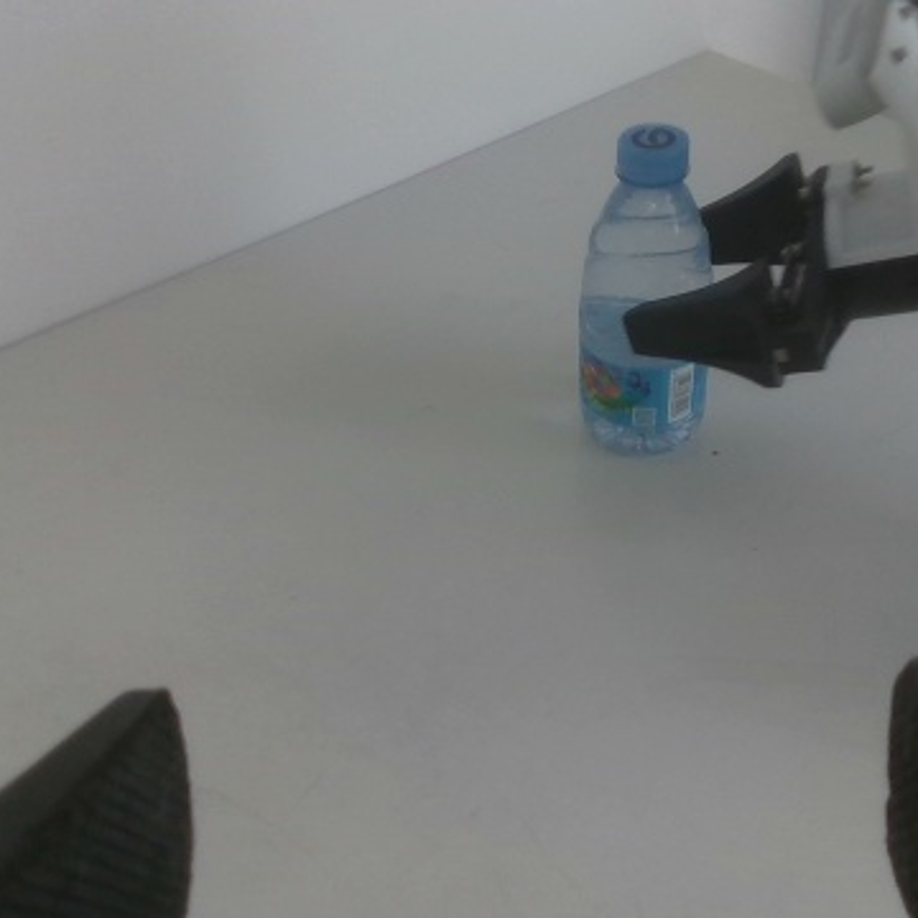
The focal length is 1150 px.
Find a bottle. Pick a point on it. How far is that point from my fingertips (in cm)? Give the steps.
Where the fingertips would meet: pixel (561, 740), depth ≈ 11.9 cm
Bottle: pixel (651, 246), depth ≈ 50.7 cm
Forward = object depth - fingertip depth = 50.7 - 11.9 = 38.8 cm
Right of the fingertips ≈ 5.2 cm
Down from the fingertips ≈ -12.4 cm
Straight-line distance = √(forward² + right² + down²) = √(38.8² + 5.2² + (-12.4)²) = 41.1 cm
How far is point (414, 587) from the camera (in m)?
0.525
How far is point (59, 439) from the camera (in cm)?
61.8
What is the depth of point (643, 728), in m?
0.463
